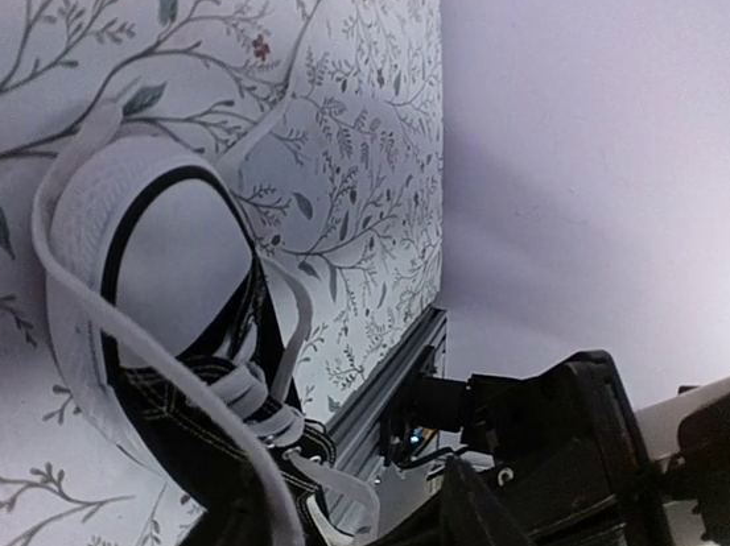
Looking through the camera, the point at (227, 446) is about 0.15 meters away.
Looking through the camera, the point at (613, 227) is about 0.58 meters away.
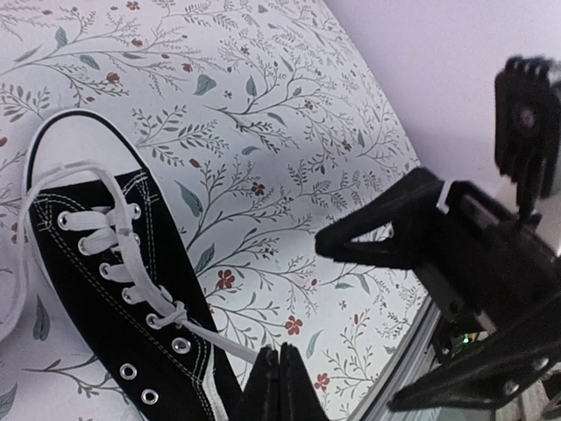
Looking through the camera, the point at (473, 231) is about 0.14 meters away.
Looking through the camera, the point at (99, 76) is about 0.20 meters away.
